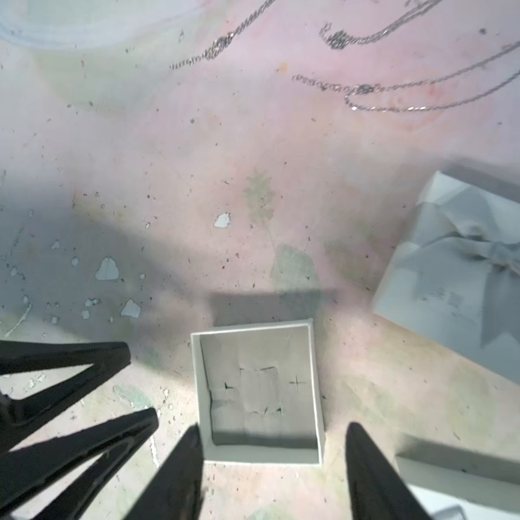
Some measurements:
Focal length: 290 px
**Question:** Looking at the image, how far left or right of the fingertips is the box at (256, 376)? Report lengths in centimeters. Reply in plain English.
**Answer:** I need to move sideways to line up with the box at (256, 376), and the move is 0.9 cm left.

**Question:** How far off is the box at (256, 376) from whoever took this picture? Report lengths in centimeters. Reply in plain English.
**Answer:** The camera sees the box at (256, 376) at a depth of 19.7 cm.

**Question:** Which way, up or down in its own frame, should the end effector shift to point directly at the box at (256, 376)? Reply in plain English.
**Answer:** For pointing at the box at (256, 376), the required vertical shift in the gripper frame is down.

